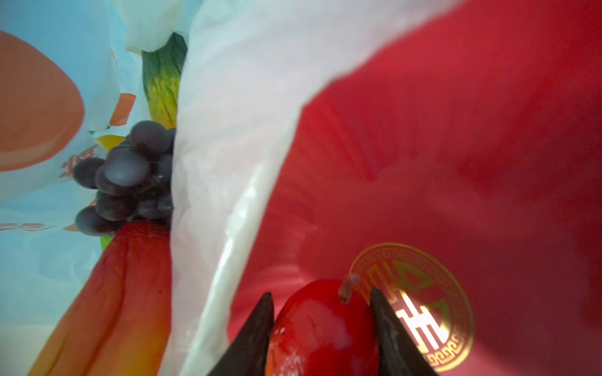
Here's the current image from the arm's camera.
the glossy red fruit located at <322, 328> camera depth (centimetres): 6.8
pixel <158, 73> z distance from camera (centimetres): 15.9
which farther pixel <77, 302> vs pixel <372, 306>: pixel <77, 302>
